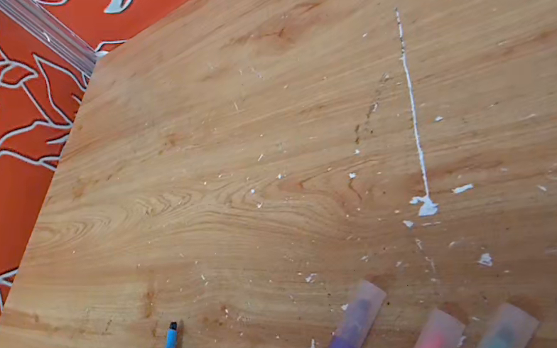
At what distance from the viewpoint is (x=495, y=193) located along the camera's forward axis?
318mm

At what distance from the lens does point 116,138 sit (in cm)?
63.0

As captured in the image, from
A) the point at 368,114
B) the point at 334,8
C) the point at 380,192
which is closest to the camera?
the point at 380,192

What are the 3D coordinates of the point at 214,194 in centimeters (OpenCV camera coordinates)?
(-6.3, 1.8, 45.6)

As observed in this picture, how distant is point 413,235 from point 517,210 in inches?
2.06

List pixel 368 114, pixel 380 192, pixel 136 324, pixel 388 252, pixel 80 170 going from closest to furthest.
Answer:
pixel 388 252 → pixel 380 192 → pixel 368 114 → pixel 136 324 → pixel 80 170

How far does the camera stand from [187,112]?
0.549 meters

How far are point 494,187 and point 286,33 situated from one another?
0.257 meters

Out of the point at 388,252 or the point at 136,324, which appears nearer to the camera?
the point at 388,252

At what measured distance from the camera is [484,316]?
290mm

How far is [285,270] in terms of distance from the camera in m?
0.370

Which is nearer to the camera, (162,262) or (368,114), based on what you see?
(368,114)

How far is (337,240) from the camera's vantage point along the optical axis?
35.8 cm

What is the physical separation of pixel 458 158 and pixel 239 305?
173 millimetres

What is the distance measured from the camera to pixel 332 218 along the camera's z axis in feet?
1.213

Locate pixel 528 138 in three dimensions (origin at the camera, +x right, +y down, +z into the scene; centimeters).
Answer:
(12.8, -2.0, 32.4)

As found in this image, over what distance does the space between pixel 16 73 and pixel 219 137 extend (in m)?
0.466

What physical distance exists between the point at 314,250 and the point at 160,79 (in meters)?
0.360

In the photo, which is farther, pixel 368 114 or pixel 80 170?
pixel 80 170

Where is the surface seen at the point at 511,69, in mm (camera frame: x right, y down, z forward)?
(131, -61, 349)

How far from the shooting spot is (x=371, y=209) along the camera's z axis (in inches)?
14.03

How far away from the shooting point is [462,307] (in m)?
0.298

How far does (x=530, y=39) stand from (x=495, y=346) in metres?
0.180
